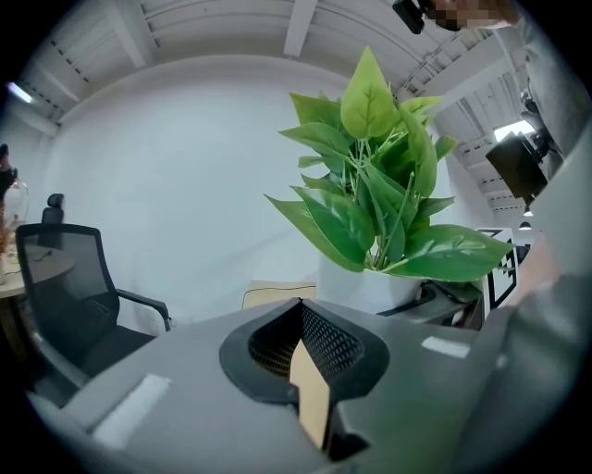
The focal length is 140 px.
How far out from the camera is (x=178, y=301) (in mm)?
652

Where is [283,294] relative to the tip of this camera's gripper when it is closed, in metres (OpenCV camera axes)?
(-0.078, 0.230, 0.513)

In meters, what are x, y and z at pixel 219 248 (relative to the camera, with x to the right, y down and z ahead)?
(-0.450, 0.080, 0.735)

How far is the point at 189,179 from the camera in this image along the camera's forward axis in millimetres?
688

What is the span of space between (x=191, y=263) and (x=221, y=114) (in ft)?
3.31

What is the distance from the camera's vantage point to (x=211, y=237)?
0.72m

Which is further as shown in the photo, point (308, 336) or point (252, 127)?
point (252, 127)

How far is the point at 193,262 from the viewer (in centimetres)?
69.5

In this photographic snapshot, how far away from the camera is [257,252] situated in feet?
2.58

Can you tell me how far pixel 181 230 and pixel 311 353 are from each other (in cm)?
92.2

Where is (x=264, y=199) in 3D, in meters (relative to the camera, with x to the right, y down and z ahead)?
(-0.202, -0.208, 0.795)

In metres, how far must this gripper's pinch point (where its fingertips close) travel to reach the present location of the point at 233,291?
0.79

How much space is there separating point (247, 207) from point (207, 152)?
457 millimetres

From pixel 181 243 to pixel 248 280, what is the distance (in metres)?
0.46

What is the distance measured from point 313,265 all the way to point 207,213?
707 millimetres

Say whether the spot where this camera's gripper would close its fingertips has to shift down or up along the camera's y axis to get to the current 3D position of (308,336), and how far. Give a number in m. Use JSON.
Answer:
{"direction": "down", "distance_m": 0.023}

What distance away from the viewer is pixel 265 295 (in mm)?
592

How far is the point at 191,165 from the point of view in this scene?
2.261 feet

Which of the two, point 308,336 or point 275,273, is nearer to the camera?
point 308,336

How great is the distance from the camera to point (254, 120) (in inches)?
30.27

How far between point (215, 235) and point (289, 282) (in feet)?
1.68

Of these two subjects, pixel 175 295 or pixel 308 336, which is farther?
pixel 175 295

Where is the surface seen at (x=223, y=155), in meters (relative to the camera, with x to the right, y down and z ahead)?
(-0.463, -0.493, 0.734)

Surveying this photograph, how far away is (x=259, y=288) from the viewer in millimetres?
669
